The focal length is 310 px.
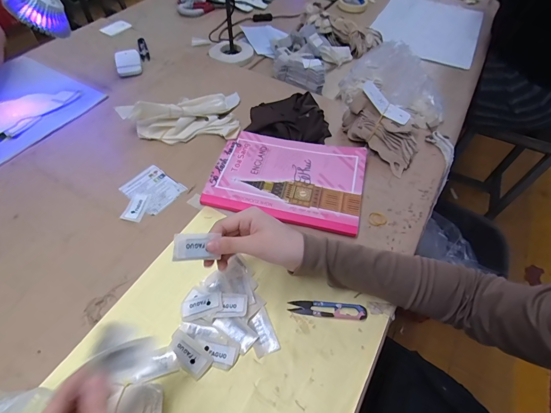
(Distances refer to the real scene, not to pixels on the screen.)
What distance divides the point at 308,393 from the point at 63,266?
1.190 feet

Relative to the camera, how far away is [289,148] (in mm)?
551

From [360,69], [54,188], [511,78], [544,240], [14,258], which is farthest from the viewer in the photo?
[544,240]

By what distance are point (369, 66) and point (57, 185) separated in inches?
26.44

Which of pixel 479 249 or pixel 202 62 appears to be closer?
pixel 202 62

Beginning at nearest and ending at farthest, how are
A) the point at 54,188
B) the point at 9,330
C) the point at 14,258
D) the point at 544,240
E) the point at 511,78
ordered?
the point at 9,330 < the point at 14,258 < the point at 54,188 < the point at 511,78 < the point at 544,240

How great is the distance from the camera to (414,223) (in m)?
0.49

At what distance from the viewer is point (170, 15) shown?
913 millimetres

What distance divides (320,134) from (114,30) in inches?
25.20

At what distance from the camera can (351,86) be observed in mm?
704

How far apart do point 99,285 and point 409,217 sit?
0.47 m

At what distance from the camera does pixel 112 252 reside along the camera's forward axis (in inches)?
17.51

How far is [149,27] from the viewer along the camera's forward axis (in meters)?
0.85

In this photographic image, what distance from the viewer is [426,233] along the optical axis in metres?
0.94

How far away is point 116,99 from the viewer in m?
0.65

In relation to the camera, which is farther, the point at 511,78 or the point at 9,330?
the point at 511,78

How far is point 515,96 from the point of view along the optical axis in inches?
35.63

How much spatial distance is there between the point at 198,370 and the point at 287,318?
120 mm

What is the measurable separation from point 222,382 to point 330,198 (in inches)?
11.60

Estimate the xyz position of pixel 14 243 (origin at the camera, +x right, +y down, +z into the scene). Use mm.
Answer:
(-374, 53, 441)

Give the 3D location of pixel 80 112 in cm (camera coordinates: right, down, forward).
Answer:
(-39.5, -19.1, 62.4)

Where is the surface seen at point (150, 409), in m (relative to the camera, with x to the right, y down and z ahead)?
(-0.127, 0.207, 0.313)

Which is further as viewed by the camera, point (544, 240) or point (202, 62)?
point (544, 240)
